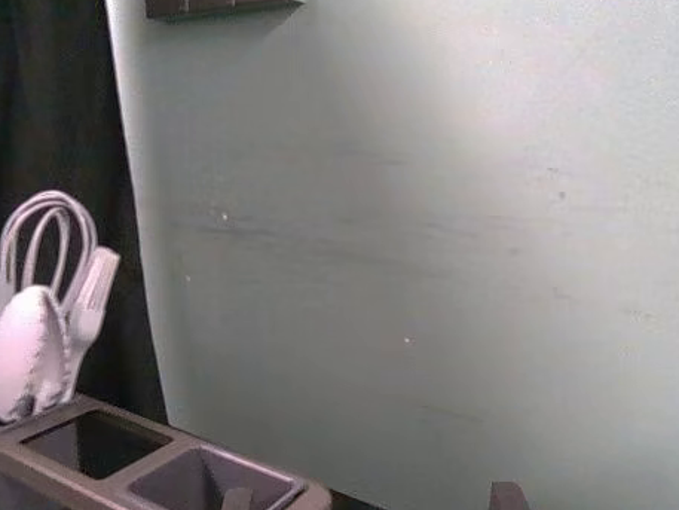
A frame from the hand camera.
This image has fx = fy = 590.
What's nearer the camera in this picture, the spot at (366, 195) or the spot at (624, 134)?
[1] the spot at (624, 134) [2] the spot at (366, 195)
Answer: 1
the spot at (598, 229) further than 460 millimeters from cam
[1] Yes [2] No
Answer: 1
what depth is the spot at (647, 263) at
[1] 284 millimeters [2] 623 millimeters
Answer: 2
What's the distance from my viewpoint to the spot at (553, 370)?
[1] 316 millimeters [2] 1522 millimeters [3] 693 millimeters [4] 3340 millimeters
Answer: 3
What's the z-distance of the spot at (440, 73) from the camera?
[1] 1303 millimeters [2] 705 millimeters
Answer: 2
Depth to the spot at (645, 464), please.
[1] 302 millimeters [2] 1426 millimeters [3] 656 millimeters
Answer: 3
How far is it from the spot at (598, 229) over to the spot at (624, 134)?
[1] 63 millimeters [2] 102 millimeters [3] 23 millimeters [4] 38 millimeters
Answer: 2
